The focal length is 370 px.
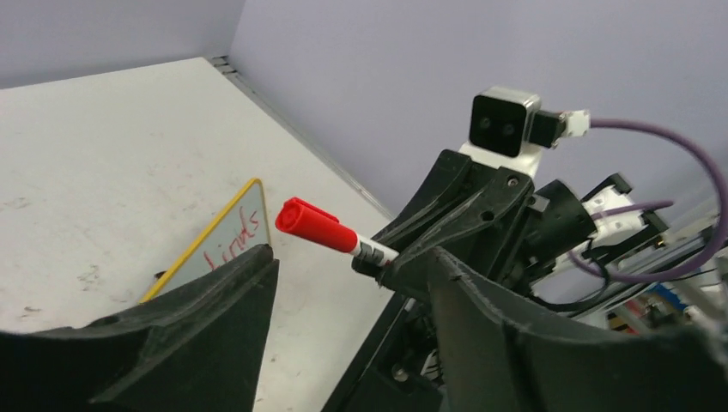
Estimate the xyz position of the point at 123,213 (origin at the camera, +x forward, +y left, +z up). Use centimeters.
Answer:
(55.3, 35.9, -0.4)

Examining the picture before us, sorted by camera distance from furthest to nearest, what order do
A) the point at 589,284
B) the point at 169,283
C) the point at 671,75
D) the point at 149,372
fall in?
the point at 589,284
the point at 671,75
the point at 169,283
the point at 149,372

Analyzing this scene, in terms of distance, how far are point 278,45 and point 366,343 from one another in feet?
2.33

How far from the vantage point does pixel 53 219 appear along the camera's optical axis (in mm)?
499

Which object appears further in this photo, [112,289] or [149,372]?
[112,289]

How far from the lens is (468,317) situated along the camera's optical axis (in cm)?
9.1

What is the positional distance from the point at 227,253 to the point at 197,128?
42.4 cm

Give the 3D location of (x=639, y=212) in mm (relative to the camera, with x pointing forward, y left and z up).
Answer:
(448, -338, -2)

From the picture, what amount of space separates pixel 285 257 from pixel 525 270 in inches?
16.85

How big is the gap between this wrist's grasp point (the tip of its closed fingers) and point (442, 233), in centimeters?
7.6

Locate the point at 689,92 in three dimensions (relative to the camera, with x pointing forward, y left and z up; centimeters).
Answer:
(59.7, -53.3, 19.3)

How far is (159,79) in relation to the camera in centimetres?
77.2

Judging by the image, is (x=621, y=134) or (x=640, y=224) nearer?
(x=640, y=224)

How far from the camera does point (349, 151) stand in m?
0.92

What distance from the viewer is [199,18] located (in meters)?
0.81

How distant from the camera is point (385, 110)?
83.4 centimetres

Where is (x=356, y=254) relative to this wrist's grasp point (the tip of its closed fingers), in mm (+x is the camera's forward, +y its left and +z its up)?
(13, -3, -2)

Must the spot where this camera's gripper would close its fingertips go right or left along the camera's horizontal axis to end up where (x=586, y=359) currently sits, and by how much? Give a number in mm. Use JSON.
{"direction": "right", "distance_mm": 33}

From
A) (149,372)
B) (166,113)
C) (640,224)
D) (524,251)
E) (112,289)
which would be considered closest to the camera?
(149,372)

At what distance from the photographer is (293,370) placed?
53.6 centimetres

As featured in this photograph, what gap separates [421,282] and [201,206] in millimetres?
534

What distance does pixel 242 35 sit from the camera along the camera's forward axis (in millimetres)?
926

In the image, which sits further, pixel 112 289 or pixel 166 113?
pixel 166 113

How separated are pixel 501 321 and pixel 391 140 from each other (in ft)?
2.64

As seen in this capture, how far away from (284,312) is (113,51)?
23.38 inches

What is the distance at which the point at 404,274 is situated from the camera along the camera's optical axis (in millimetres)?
185

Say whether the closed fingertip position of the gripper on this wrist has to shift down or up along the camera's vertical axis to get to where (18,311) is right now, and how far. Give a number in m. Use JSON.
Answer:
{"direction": "down", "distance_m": 0.098}
